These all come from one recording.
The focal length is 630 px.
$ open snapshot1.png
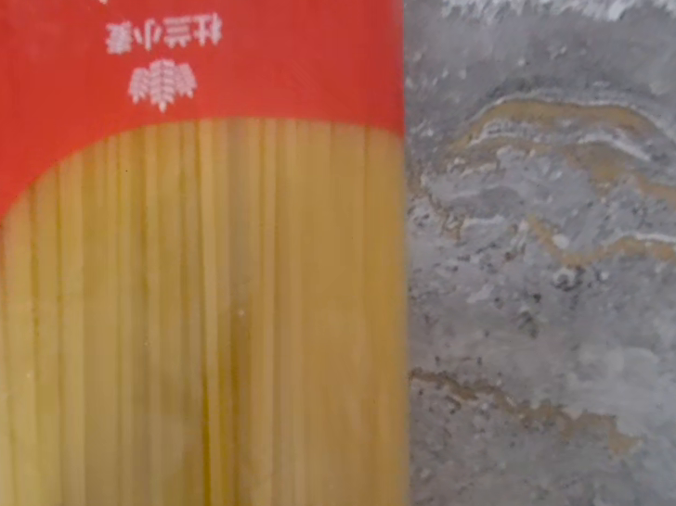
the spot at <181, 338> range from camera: 89 mm
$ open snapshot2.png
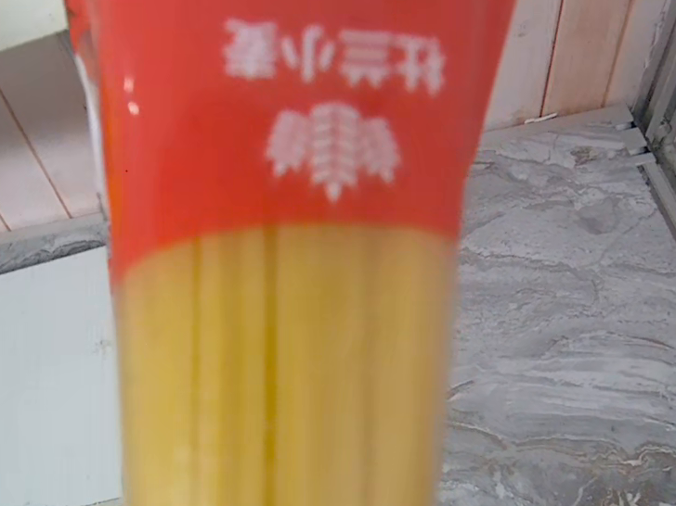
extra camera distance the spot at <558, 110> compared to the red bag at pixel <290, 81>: 574 mm
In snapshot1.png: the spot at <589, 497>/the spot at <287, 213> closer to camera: The spot at <287, 213>
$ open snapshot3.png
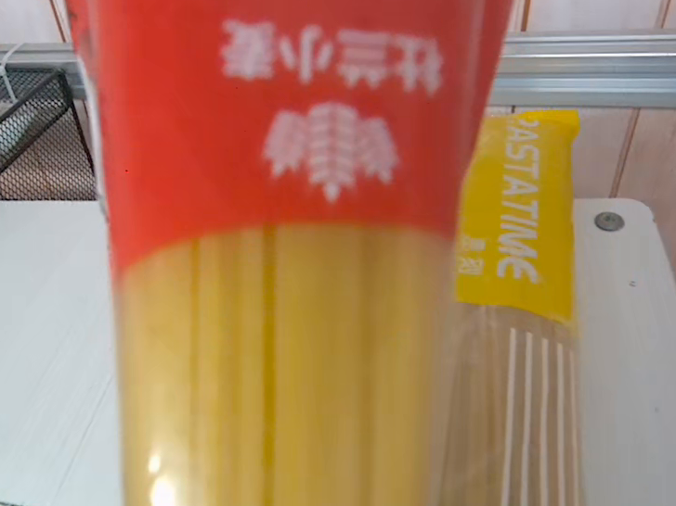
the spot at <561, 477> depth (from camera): 193 mm
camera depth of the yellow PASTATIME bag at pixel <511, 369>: 221 mm
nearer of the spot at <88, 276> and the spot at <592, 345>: The spot at <592, 345>
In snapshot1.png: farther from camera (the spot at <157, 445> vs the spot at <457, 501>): The spot at <457, 501>
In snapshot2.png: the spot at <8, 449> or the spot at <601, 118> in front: The spot at <8, 449>
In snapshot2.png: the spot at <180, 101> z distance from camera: 51 mm
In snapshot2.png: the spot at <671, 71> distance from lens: 569 mm
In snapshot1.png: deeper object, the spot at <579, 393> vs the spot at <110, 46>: The spot at <579, 393>
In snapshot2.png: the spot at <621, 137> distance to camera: 590 mm
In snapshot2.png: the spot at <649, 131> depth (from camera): 599 mm
